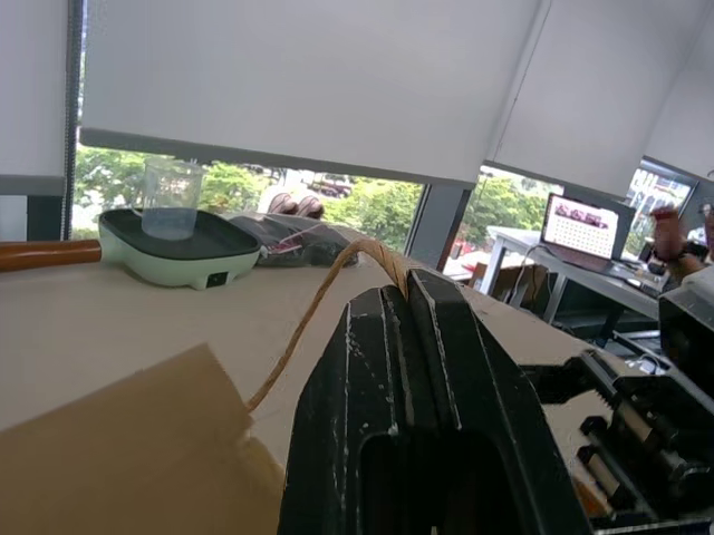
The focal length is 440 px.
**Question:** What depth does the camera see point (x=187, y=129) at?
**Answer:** 80.6 centimetres

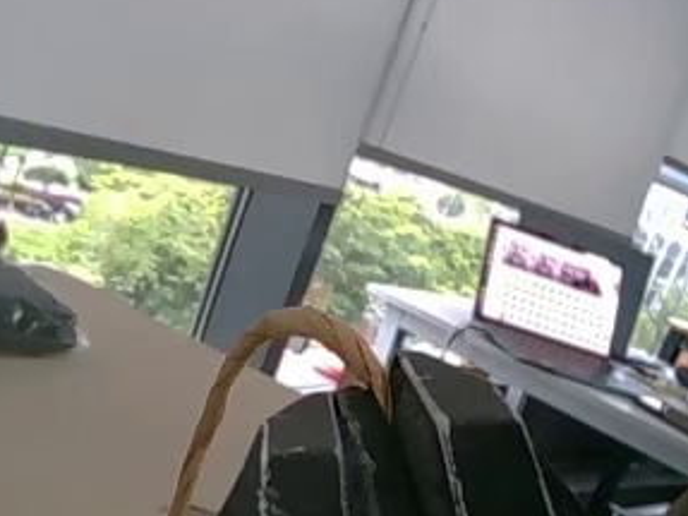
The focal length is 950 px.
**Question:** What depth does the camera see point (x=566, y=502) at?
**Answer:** 6.8 centimetres

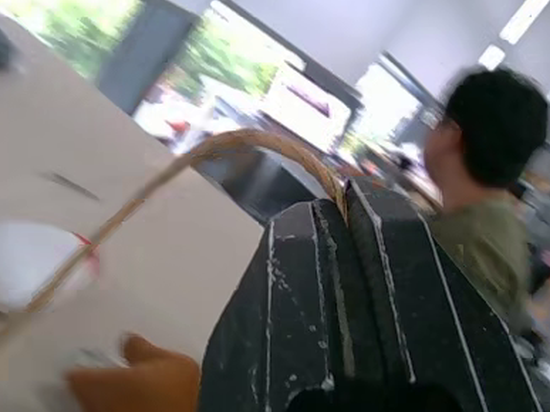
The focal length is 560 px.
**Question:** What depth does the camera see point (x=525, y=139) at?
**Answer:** 89.3 centimetres

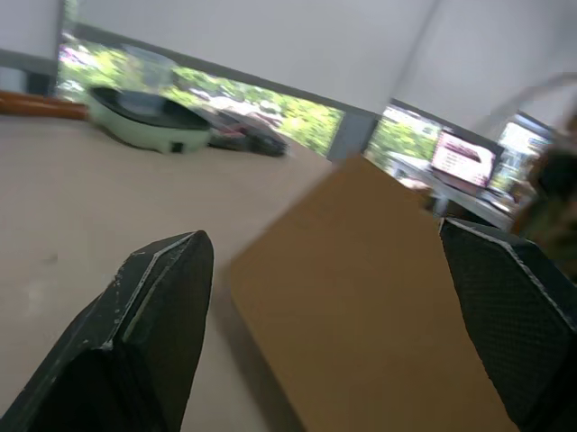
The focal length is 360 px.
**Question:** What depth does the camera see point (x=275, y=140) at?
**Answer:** 73.4 centimetres

